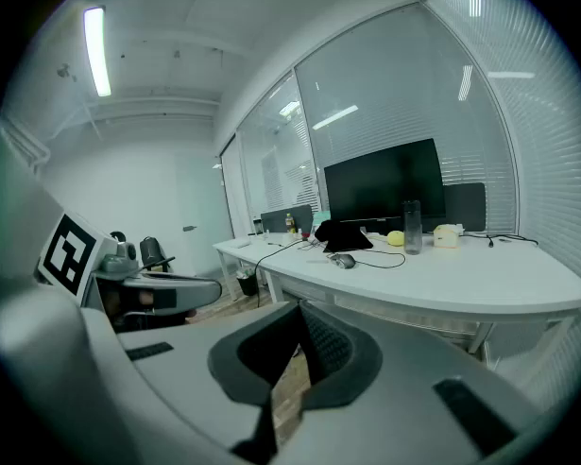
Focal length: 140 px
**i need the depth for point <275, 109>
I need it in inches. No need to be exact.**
Around 48 inches.

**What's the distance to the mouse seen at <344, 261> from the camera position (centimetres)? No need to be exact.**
46 centimetres from the camera.

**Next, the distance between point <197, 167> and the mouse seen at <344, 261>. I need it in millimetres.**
The distance is about 2981 millimetres.

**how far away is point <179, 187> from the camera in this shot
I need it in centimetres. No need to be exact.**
It's roughly 212 centimetres from the lens.

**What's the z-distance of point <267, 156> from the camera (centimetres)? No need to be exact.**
147 centimetres or so.

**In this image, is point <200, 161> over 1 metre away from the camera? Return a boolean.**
true

